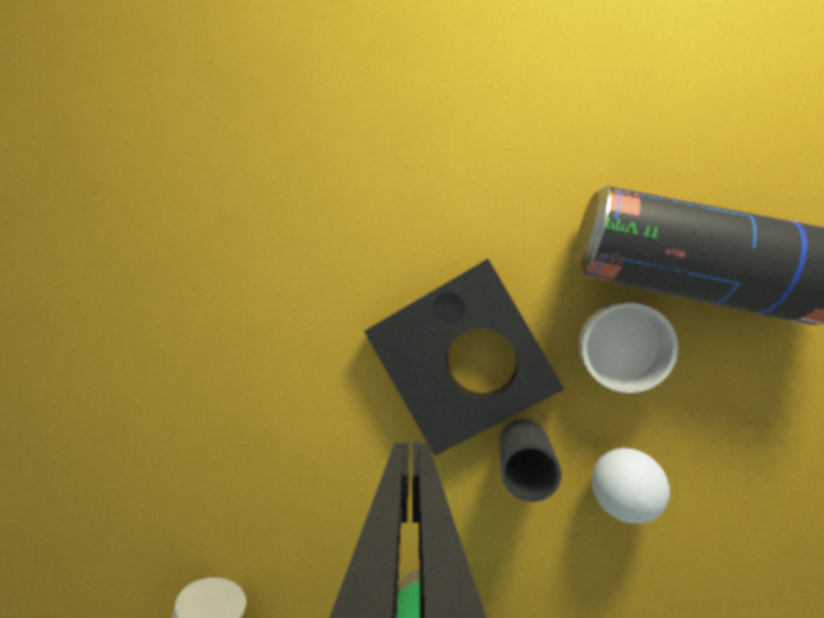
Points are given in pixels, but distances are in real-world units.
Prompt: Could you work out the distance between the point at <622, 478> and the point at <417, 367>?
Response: 13.7 centimetres

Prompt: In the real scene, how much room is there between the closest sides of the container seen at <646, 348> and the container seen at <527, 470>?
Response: 4.7 centimetres

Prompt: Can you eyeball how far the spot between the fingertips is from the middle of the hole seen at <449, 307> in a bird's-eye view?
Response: 3.7 centimetres

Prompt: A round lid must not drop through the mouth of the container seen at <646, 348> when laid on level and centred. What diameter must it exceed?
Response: 4.8 centimetres

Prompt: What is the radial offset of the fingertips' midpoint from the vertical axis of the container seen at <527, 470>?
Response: 7.3 centimetres

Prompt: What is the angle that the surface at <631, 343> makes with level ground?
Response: 0 degrees

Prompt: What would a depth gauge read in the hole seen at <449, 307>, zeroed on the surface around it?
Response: 0.4 centimetres

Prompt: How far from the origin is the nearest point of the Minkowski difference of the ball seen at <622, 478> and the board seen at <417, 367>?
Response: 4.8 centimetres

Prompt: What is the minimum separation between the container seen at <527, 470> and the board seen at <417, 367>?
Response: 0.8 centimetres

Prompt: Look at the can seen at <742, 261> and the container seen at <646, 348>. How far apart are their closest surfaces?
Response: 0.9 centimetres

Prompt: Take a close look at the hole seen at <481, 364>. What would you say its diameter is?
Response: 4.6 centimetres

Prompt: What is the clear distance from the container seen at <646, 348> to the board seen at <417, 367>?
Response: 1.8 centimetres

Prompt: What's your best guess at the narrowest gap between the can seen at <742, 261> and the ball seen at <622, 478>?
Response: 9.7 centimetres

